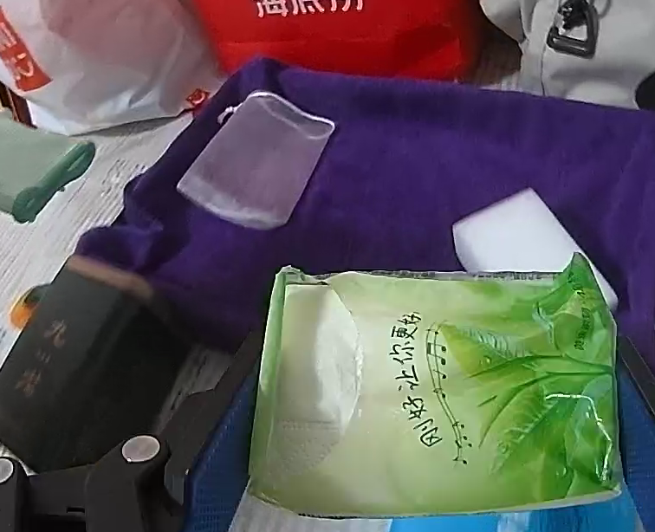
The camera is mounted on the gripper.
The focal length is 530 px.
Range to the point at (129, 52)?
About 421 millimeters.
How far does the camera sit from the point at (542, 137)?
I'd say 315 millimeters.
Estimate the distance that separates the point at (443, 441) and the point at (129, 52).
Roughly 439 millimeters.
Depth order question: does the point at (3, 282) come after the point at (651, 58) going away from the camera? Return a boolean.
True
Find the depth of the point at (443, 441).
It's about 92 millimeters away.
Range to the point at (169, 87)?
Somewhere near 458 millimeters.
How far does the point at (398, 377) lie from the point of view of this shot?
Around 98 millimeters.
